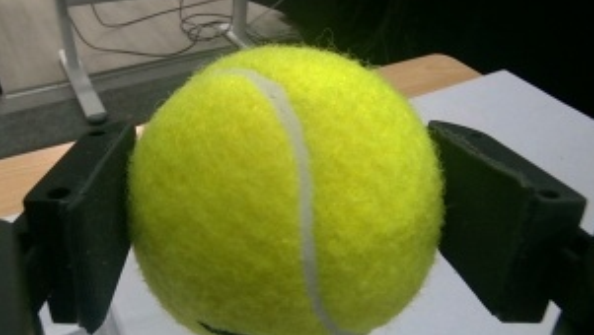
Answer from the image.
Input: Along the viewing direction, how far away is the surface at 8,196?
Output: 13.7 in
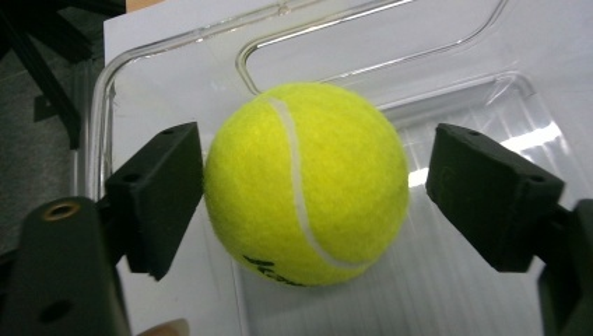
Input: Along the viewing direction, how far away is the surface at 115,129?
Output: 6.9 in
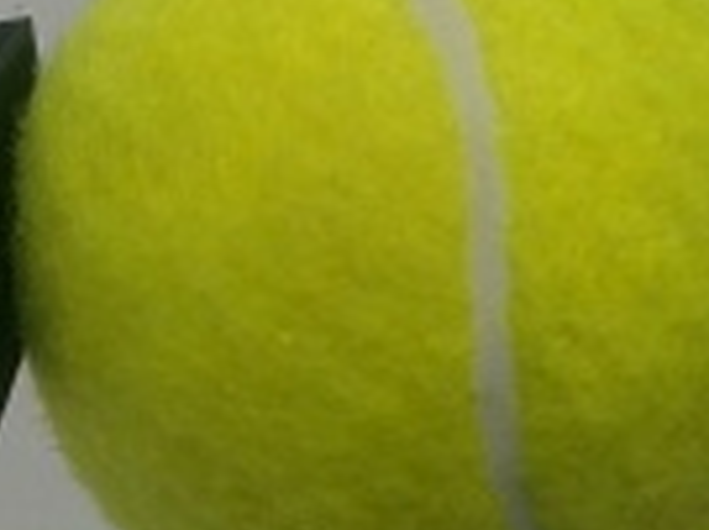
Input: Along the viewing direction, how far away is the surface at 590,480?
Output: 3.2 in
